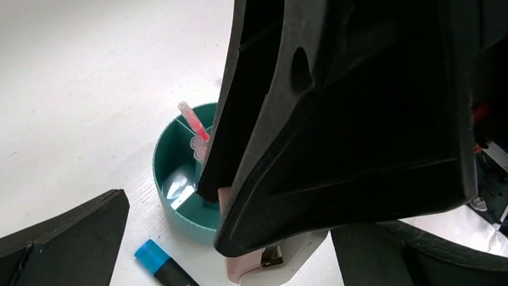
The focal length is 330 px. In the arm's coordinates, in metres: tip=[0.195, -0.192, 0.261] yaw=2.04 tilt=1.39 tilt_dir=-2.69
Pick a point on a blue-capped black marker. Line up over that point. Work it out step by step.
Blue-capped black marker: pixel (154, 259)
Spot straight below the gripper: (226, 196)
Gap right in the picture ≈ -0.062 m
Gap up in the picture ≈ 0.024 m, after correcting for the viewing angle (in raw pixels, the point is below the landing spot)
Picture right, in the arm's axes = (cos(yaw), sin(yaw)) = (cos(2.04), sin(2.04)) = (-0.452, 0.892)
Picture up, in the arm's axes = (-sin(yaw), cos(yaw)) = (-0.892, -0.452)
Move = gap right * picture right + gap up * picture up = -0.062 * (-0.452, 0.892) + 0.024 * (-0.892, -0.452) = (0.007, -0.066) m
Target = tip + move = (0.195, -0.192) + (0.007, -0.066) = (0.202, -0.258) m
Distance to move = sqrt(0.007^2 + (-0.066)^2) = 0.066 m
Lined up already (within 0.02 m)? 0.066 >= 0.02, so no
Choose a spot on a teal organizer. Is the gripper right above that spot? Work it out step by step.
Teal organizer: pixel (177, 171)
Spot straight below the gripper: (226, 196)
Gap right in the picture ≈ -0.044 m
Gap up in the picture ≈ 0.125 m
Picture right, in the arm's axes = (cos(yaw), sin(yaw)) = (cos(2.04), sin(2.04)) = (-0.452, 0.892)
Picture up, in the arm's axes = (-sin(yaw), cos(yaw)) = (-0.892, -0.452)
Move = gap right * picture right + gap up * picture up = -0.044 * (-0.452, 0.892) + 0.125 * (-0.892, -0.452) = (-0.092, -0.096) m
Target = tip + move = (0.195, -0.192) + (-0.092, -0.096) = (0.103, -0.288) m
Distance to move = sqrt((-0.092)^2 + (-0.096)^2) = 0.133 m
Lined up (within 0.02 m)? 0.133 >= 0.02, so no
